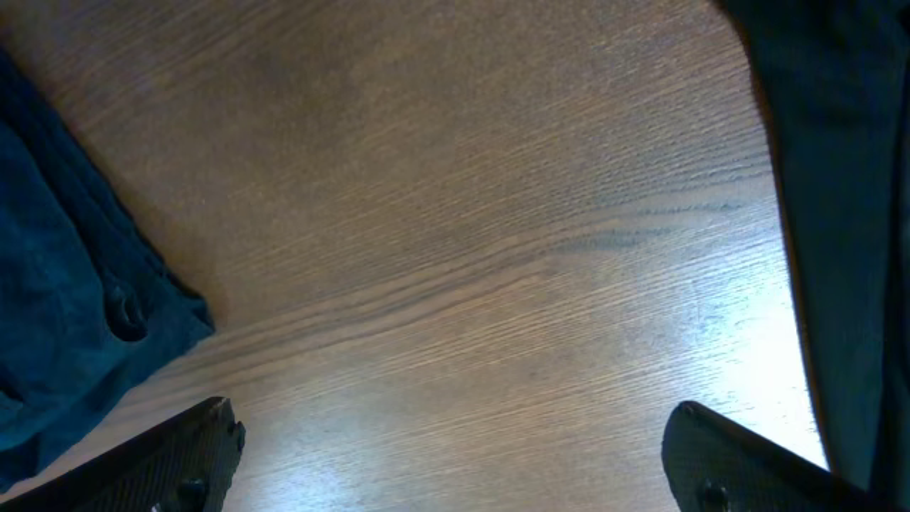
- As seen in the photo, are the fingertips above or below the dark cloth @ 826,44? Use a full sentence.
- In the photo, the fingertips are below the dark cloth @ 826,44.
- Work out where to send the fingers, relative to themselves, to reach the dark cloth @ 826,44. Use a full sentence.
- Using the gripper's own axes, the move from the fingertips to the dark cloth @ 826,44 is 16.0 cm right, 7.1 cm up and 14.5 cm forward.
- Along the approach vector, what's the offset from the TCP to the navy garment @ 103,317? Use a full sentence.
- In the gripper's forward direction, the gap from the tips to the navy garment @ 103,317 measures 17.4 cm.
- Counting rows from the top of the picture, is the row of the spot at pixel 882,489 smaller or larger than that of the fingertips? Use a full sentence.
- The row number is larger for the spot at pixel 882,489.
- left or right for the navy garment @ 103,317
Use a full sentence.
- The navy garment @ 103,317 is positioned to the gripper's left.
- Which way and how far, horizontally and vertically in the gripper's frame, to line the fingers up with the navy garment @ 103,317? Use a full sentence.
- The sideways and vertical offset from the gripper's axis to the navy garment @ 103,317 is 22.2 cm left and 8.6 cm down.
